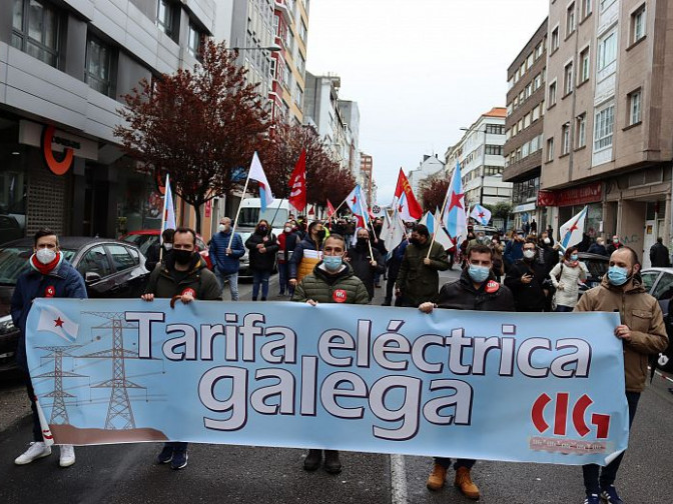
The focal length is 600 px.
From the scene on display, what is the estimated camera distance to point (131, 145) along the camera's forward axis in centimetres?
1893

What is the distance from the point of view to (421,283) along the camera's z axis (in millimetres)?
8020

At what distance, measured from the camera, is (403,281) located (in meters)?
8.26

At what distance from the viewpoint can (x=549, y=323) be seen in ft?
14.0

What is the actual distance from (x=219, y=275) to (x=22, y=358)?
8.04 m

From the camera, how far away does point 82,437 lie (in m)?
4.40

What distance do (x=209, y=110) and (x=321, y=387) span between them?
1523 cm

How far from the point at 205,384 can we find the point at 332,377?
93 cm

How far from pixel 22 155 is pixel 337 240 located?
14.0 metres

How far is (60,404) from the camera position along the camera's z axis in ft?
14.6

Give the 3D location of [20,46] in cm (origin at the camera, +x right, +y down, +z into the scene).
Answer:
(-765, -498, 1457)

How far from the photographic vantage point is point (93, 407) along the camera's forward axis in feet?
14.5

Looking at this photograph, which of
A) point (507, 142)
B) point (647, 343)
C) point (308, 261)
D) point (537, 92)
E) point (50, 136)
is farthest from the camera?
point (507, 142)

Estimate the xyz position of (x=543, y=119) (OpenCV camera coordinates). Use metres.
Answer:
(13.80, -8.85, 40.05)

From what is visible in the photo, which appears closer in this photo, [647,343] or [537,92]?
[647,343]

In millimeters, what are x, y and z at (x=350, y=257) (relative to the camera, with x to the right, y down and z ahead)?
(228, 93, 10132)

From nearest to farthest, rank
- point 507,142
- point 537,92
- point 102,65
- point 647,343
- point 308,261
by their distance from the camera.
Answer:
point 647,343 < point 308,261 < point 102,65 < point 537,92 < point 507,142

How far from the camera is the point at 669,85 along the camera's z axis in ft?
70.1

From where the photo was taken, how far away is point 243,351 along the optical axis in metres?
4.44

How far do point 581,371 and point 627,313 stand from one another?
0.51m

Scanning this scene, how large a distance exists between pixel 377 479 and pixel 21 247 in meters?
5.97

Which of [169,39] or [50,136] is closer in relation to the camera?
[50,136]

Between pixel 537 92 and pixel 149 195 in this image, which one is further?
pixel 537 92
